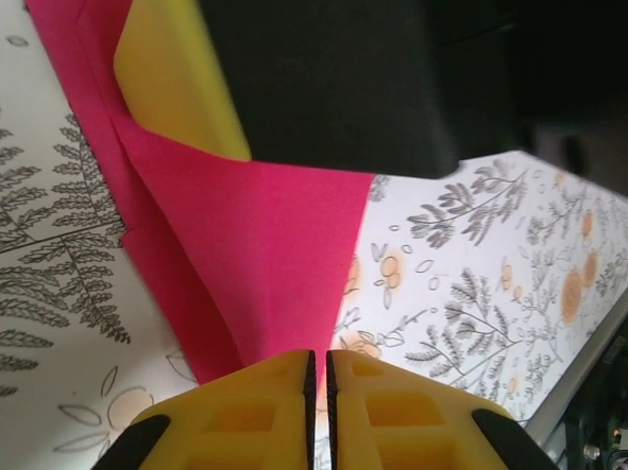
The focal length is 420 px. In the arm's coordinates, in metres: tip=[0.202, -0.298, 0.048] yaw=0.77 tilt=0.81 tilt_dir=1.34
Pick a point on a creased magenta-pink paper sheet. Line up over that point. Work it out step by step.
Creased magenta-pink paper sheet: at (240, 246)
Spot straight below the gripper: (248, 334)
Offset right in the picture ≈ -0.003 m
Offset up in the picture ≈ 0.025 m
Picture right, in the arm's axes = (cos(yaw), sin(yaw)) = (cos(0.77), sin(0.77)) = (0.718, 0.696)
Picture up, in the arm's axes = (-sin(yaw), cos(yaw)) = (-0.696, 0.718)
Move = offset right × picture right + offset up × picture up = -0.003 × (0.718, 0.696) + 0.025 × (-0.696, 0.718) = (-0.020, 0.016) m
Target = tip + move = (0.202, -0.298) + (-0.020, 0.016) = (0.182, -0.282) m
Length of the move = √((-0.020)² + 0.016²) = 0.026 m
Lined up before moving (within 0.02 m)? 0.026 ≥ 0.02, so no
